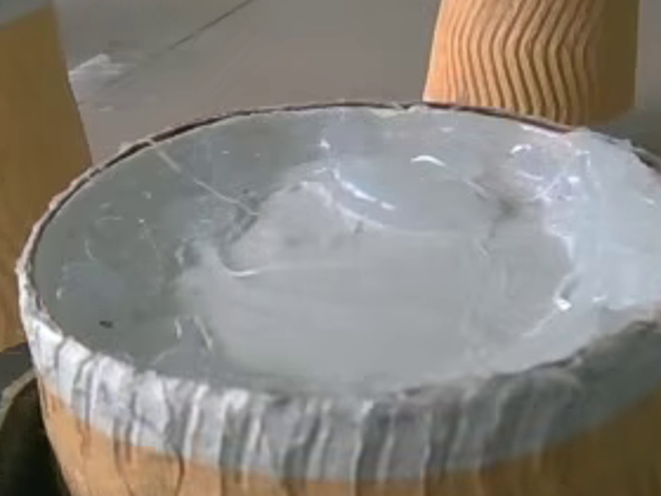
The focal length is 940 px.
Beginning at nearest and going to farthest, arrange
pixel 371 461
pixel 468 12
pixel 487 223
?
pixel 371 461
pixel 487 223
pixel 468 12

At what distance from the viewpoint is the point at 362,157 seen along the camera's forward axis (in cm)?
9.6

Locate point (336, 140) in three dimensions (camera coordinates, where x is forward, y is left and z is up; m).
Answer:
(0.099, -0.001, 0.011)

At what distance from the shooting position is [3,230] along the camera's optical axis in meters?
0.18

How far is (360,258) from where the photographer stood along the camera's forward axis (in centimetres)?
8.0

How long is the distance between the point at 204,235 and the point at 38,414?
0.071 feet

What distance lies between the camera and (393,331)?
0.07 meters

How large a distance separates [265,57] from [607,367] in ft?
1.25

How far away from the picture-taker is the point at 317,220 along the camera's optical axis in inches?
3.44

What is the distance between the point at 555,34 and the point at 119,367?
0.24 metres

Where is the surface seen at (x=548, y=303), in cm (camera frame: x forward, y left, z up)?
(6.9, -1.6, -0.4)

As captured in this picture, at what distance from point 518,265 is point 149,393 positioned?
0.03 meters

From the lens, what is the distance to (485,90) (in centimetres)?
29.0

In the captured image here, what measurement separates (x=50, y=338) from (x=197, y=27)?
0.43 metres

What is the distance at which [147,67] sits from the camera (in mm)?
419

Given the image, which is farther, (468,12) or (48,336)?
(468,12)

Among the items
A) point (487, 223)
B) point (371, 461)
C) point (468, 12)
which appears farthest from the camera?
point (468, 12)

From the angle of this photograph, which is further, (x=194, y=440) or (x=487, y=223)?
(x=487, y=223)

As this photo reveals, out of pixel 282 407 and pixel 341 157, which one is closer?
pixel 282 407

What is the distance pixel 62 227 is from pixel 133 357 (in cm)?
2.2

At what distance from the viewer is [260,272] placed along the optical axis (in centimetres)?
7.8

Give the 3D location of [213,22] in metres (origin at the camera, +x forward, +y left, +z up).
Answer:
(0.486, 0.061, 0.116)

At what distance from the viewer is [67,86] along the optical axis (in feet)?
0.63
